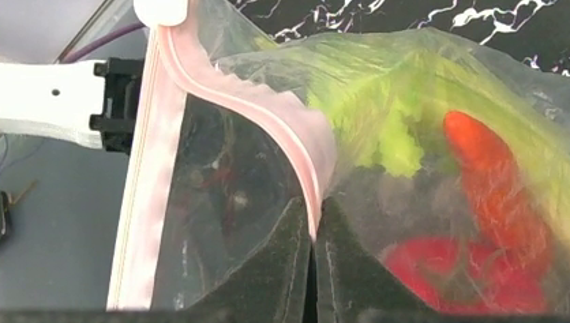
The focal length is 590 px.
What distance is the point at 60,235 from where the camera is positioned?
2.516ft

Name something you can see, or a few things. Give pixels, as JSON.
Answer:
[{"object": "pink zipper", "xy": [165, 139]}, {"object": "green leek", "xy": [383, 126]}, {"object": "red pepper", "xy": [457, 270]}]

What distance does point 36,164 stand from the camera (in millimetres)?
839

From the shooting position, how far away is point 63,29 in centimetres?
83.3

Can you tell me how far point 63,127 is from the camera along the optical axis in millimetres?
485

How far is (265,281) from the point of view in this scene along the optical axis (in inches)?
3.62

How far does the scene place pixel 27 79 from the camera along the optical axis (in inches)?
18.88

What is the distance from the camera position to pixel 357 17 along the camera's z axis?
53.7cm

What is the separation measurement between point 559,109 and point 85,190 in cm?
56.7

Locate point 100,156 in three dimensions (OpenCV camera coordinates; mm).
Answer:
(-227, -8, 748)

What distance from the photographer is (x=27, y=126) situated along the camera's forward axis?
1.592ft

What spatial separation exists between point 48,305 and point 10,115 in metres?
0.358

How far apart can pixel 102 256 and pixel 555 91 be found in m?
0.523

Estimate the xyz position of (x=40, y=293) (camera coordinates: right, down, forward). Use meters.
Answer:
(-0.305, 0.165, 0.768)
